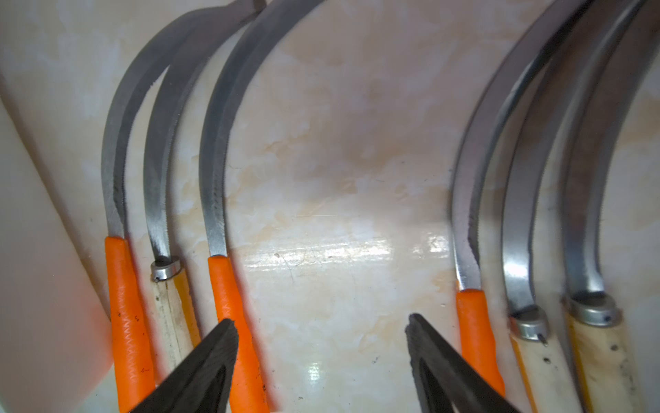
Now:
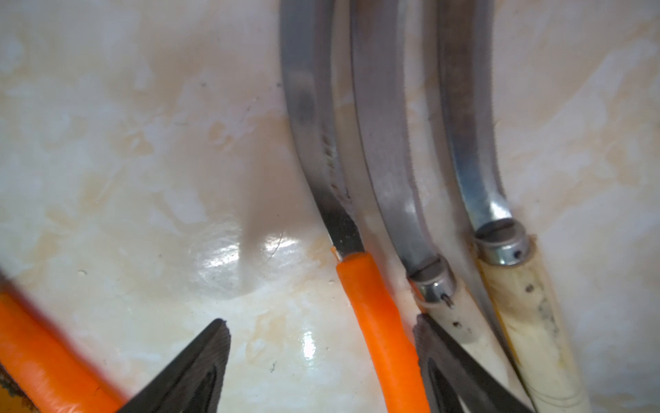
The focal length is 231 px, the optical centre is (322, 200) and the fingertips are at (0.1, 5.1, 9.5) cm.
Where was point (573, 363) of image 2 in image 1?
out of view
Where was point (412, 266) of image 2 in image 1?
[516, 308]
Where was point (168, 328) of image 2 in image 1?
[312, 308]
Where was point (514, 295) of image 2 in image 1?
[599, 350]
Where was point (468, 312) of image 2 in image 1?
[556, 353]
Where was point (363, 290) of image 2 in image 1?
[476, 316]
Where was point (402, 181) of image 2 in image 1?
[523, 247]
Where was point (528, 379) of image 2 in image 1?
out of view
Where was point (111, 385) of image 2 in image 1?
[256, 338]
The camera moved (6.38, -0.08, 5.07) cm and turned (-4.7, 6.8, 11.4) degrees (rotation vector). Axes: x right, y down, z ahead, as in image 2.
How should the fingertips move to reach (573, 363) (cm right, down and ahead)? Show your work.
Same point in image 1: out of view, so can't triangulate
Estimated depth ≈ 10.3 cm
Right of the camera ≈ 11.2 cm
Down from the camera ≈ 6.8 cm
Offset = (right, down, depth) - fingertips = (11.2, 6.8, 10.3) - (0.1, 5.1, 9.5) = (11.1, 1.7, 0.8) cm
Would the fingertips close on that exact spot? no
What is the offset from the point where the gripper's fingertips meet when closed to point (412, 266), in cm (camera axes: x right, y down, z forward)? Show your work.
Same point in image 1: (516, 308)
Lens distortion: small
With the camera's turn undone = (516, 308) rotated by (4.7, -6.8, -11.4) degrees = (482, 245)
Parallax in x = 482 - 412 = 70 px
Pixels from centre = 482 - 322 = 160 px
Depth = (focal length × move right - pixels from centre × move ahead) / parallax = (231 × 6.38 - 160 × 5.07) / 70 = (1473.78 - 811.2) / 70 = 662.58 / 70 = 9.5 cm
Right of the camera ≈ 3.7 cm
Down from the camera ≈ 2.5 cm
Offset = (right, down, depth) - fingertips = (3.7, 2.5, 9.5) - (0.1, 5.1, 9.5) = (3.6, -2.6, 0.0) cm
Would the fingertips close on that exact spot? no
